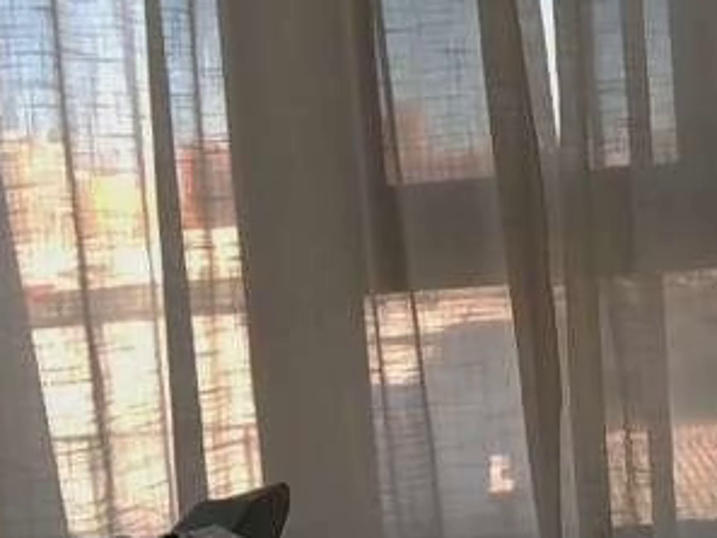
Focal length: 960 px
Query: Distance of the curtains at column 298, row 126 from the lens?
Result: Its depth is about 63.0 centimeters.
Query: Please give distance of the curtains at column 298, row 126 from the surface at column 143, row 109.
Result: Close to 10.6 centimeters.
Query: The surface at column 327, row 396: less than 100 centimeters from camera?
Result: yes
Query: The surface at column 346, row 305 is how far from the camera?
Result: Close to 63.1 centimeters.
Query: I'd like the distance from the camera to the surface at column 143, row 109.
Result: 65.1 centimeters from the camera.
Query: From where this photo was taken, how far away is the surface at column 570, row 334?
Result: 63.0 centimeters from the camera.
